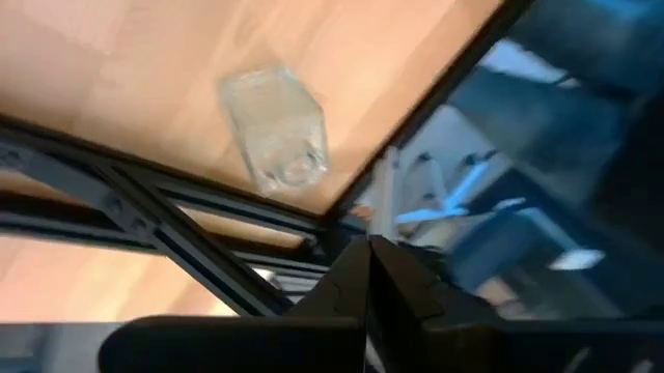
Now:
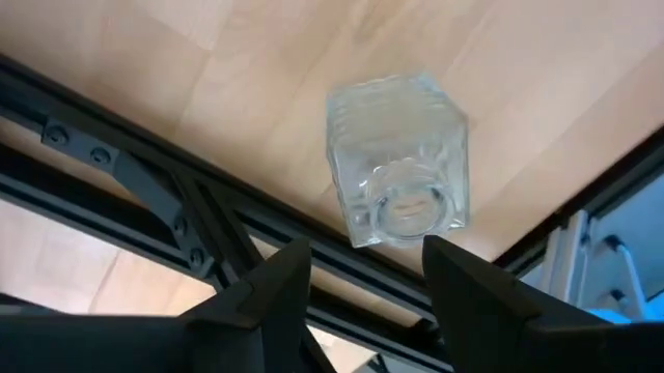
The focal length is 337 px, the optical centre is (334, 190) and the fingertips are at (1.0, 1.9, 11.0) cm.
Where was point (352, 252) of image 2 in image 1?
[251, 201]
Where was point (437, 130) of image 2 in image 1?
[304, 114]
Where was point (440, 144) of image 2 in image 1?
[308, 123]
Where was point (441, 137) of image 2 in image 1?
[307, 118]
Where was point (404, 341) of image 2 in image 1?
[294, 258]
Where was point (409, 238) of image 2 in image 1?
[297, 185]
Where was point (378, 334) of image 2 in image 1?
[275, 257]
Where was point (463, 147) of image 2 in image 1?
[321, 124]
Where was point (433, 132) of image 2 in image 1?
[302, 115]
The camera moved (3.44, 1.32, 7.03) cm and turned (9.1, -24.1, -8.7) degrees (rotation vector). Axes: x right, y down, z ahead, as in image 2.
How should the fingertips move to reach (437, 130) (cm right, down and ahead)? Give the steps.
In image 1: (304, 114)
Lens distortion: small
Corrected for the turn = (304, 114) rotated by (-9.1, 24.1, 8.7) degrees = (457, 174)
Shift in y = 174 - 130 = 44 px
Pixels from centre = 174 - 190 = -16 px
Depth = (focal length × move down - pixels from centre × move ahead) / shift = (337 × 1.32 - (-16) × 7.03) / 44 = (444.84 - (-112.48)) / 44 = 557.32 / 44 = 12.7 cm
Right of the camera = (x - centre x) × depth / focal length = (437 - 334) × 12.7 / 337 = 3.9 cm
Down from the camera = (y - centre y) × depth / focal length = (130 - 190) × 12.7 / 337 = -2.3 cm
From the fingertips = (right, down, depth) - fingertips = (3.9, -2.3, 12.7) - (1.0, 1.9, 11.0) = (2.9, -4.2, 1.7) cm
Between the fingers? no
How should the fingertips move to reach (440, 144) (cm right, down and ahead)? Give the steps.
In image 1: (308, 123)
Lens distortion: small
Corrected for the turn = (308, 123) rotated by (-9.1, 24.1, 8.7) degrees = (460, 183)
Shift in y = 183 - 144 = 39 px
Pixels from centre = 183 - 190 = -7 px
Depth = (focal length × move down - pixels from centre × move ahead) / shift = (337 × 1.32 - (-7) × 7.03) / 39 = (444.84 - (-49.21)) / 39 = 494.05 / 39 = 12.7 cm
Right of the camera = (x - centre x) × depth / focal length = (440 - 334) × 12.7 / 337 = 4.0 cm
Down from the camera = (y - centre y) × depth / focal length = (144 - 190) × 12.7 / 337 = -1.7 cm
From the fingertips = (right, down, depth) - fingertips = (4.0, -1.7, 12.7) - (1.0, 1.9, 11.0) = (3.0, -3.6, 1.7) cm
Between the fingers? no
